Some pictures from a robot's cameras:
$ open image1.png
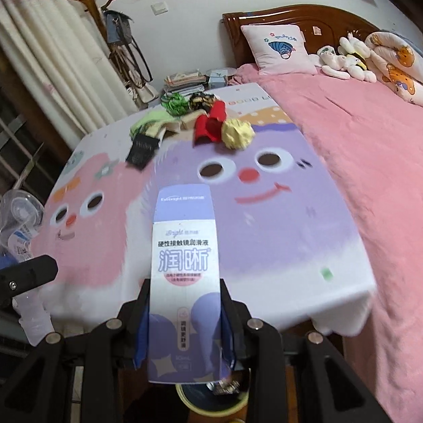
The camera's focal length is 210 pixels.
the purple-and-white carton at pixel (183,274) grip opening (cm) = 3.4
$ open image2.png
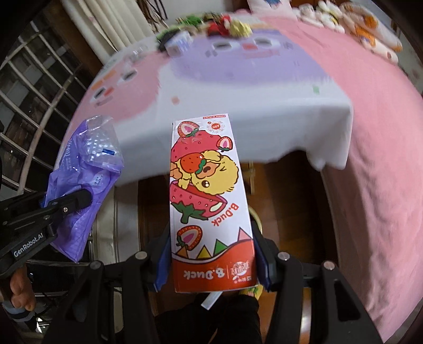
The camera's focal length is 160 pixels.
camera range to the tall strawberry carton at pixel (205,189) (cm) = 10.5
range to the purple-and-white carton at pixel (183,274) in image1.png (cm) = 10.0
